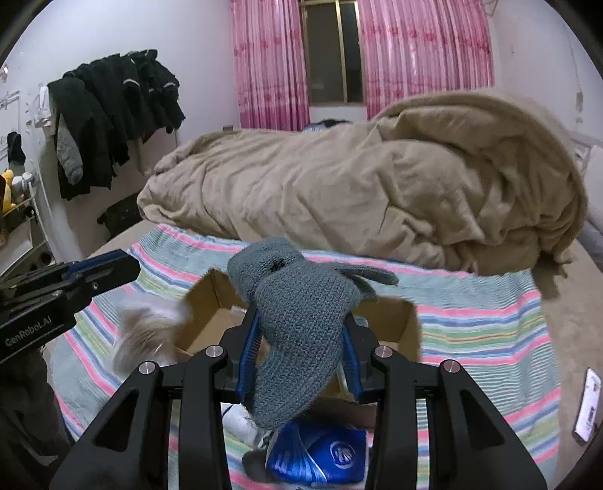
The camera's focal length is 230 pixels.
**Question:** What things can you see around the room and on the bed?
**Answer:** Pink curtains, dark clothes, a beige comforter, a striped sheet, a cardboard box, a grey knitted item and a blue package.

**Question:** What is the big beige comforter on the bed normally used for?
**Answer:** It is normally used to keep someone warm while they sleep.

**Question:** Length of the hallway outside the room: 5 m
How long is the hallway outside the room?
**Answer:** 5 m

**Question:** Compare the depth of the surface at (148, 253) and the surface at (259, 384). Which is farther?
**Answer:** It's the surface at (148, 253).

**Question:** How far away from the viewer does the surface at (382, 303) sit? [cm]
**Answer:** Approximately 23.1 centimetres.

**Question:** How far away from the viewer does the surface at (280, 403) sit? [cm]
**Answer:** The surface at (280, 403) sits about 7.8 centimetres away.

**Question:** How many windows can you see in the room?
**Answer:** There is one window.

